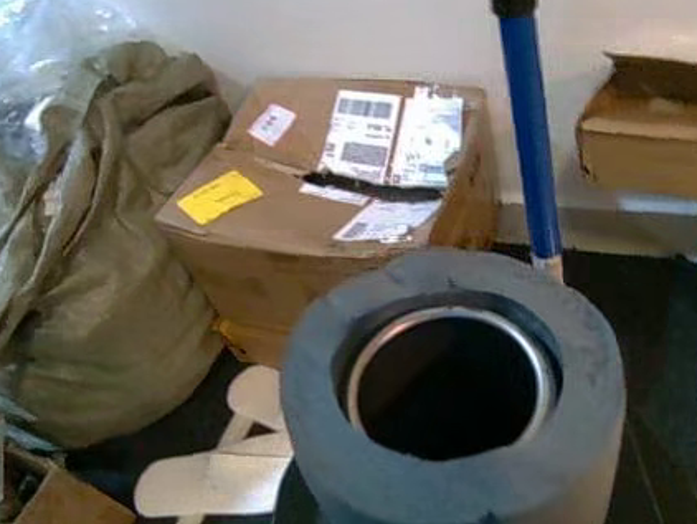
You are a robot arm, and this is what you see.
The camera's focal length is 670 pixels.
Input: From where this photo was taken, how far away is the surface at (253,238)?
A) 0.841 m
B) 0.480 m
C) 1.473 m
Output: A
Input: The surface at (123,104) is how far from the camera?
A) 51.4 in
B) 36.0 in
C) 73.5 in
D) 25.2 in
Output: B
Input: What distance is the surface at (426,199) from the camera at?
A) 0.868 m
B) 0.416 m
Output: A
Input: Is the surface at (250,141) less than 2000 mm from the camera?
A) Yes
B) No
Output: A
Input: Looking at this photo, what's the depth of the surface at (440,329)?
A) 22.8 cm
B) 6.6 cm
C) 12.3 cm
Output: B
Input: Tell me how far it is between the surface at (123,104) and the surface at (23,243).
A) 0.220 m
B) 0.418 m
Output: A
